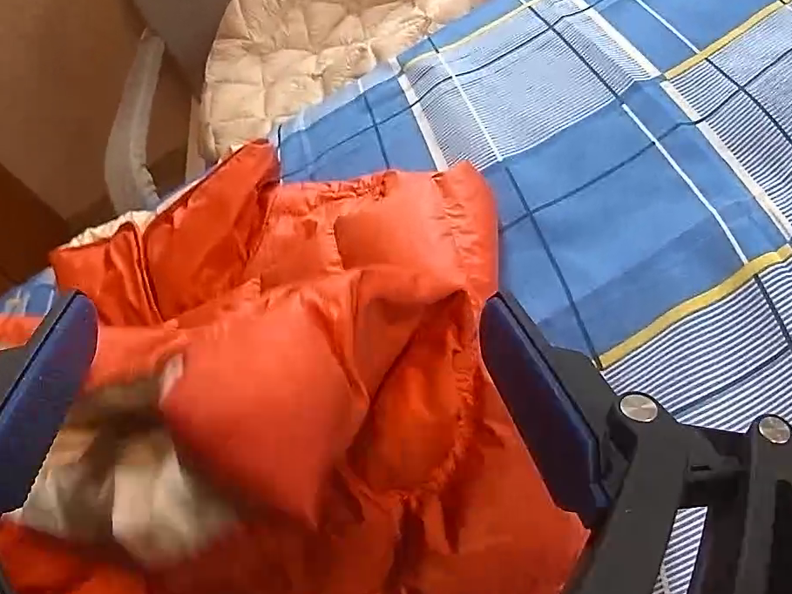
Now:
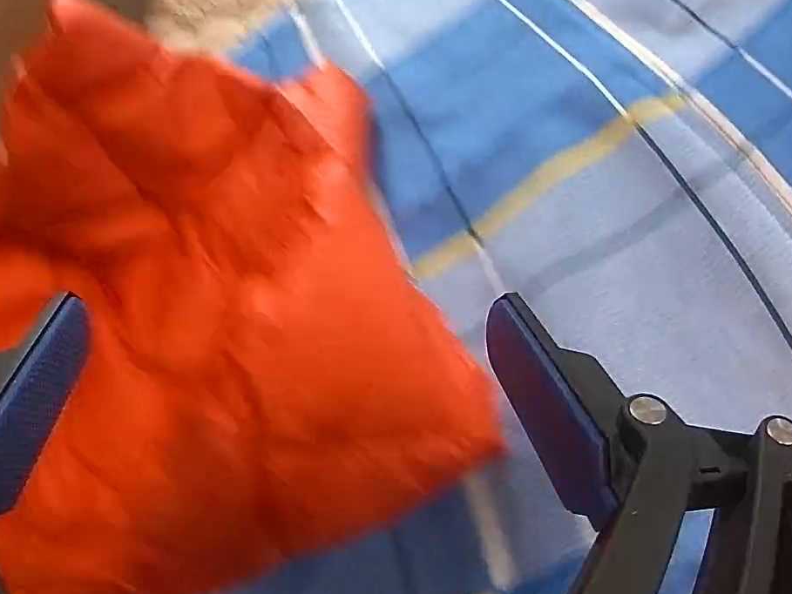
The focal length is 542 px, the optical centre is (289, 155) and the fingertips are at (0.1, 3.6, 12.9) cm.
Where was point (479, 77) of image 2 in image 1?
[603, 192]
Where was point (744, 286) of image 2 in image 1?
out of view
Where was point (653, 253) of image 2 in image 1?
[752, 395]
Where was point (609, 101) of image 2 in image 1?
[733, 247]
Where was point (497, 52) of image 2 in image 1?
[620, 166]
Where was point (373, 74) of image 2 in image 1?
[493, 167]
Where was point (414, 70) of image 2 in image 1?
[536, 170]
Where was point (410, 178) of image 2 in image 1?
[534, 289]
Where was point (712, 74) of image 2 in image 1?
out of view
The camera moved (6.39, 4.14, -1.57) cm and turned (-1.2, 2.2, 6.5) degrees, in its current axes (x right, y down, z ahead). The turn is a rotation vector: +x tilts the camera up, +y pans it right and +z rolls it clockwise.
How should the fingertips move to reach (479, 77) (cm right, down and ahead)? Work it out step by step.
Match in image 1: (603, 192)
Lens distortion: too large to triangulate
Depth by eye ~ 30.2 cm
Right of the camera ~ 11.2 cm
Down from the camera ~ -4.6 cm
From the fingertips = (right, down, depth) - fingertips = (11.2, -4.6, 30.2) - (0.1, 3.6, 12.9) = (11.1, -8.2, 17.3) cm
Would closing now pinch that exact spot? no
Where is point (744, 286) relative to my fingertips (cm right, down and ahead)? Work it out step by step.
Match in image 1: out of view, so can't triangulate
Depth by eye ~ 14.4 cm
Right of the camera ~ 17.1 cm
Down from the camera ~ 4.9 cm
From the fingertips = (right, down, depth) - fingertips = (17.1, 4.9, 14.4) - (0.1, 3.6, 12.9) = (17.0, 1.3, 1.5) cm
Would closing now pinch that exact spot? no
